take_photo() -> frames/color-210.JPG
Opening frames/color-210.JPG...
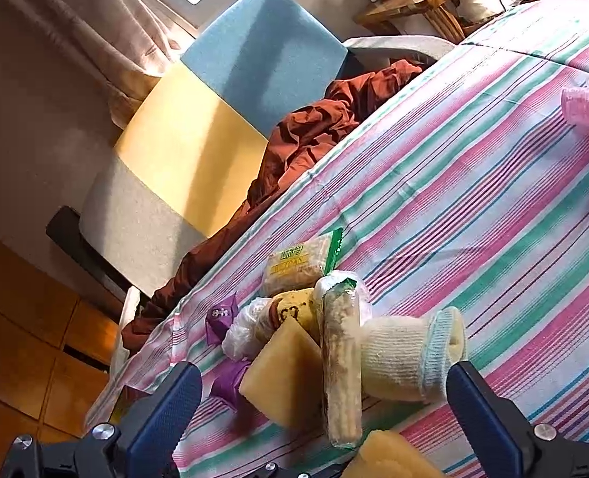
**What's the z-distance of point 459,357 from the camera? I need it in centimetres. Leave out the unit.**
16.0

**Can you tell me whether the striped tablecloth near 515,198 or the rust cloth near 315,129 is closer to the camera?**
striped tablecloth

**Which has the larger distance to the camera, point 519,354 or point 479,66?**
point 479,66

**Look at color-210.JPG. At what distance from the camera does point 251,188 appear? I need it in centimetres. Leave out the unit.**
72.3

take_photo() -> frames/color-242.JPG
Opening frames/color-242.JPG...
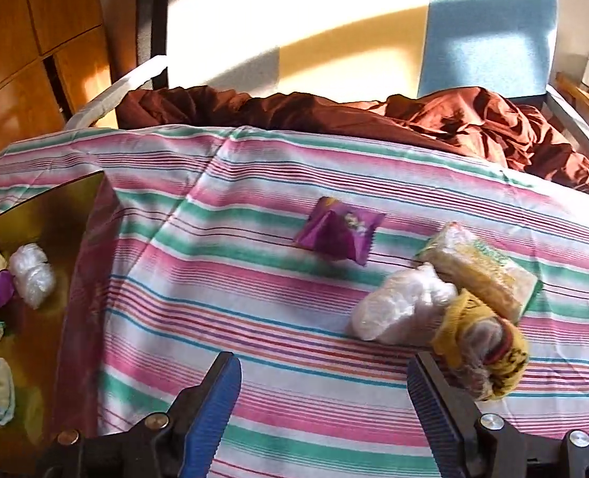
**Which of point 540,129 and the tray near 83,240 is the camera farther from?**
point 540,129

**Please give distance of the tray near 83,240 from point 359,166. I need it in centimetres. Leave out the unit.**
27.8

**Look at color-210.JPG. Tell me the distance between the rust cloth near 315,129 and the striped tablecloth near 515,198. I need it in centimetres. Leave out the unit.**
49.7

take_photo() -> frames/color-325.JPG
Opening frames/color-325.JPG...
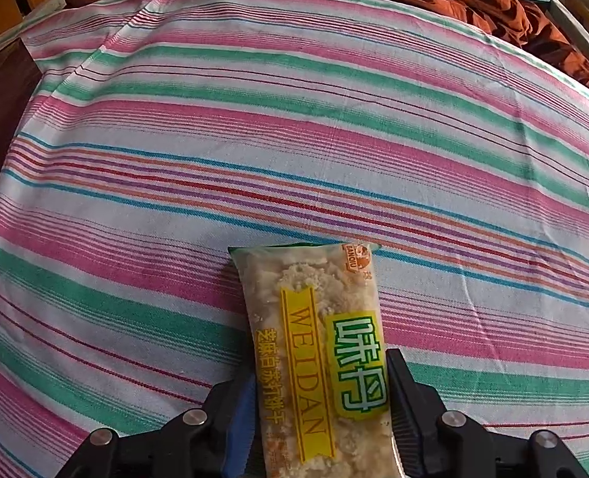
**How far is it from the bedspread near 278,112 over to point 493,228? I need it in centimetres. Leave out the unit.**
15.5

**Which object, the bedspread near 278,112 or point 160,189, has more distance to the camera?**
bedspread near 278,112

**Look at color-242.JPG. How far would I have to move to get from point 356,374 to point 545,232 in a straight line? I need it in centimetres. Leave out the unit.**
26.4

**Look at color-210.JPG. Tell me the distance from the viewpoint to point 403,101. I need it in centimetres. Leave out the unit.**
42.1

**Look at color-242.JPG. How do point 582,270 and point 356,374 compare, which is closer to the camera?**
point 356,374

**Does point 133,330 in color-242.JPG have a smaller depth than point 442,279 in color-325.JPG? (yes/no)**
no

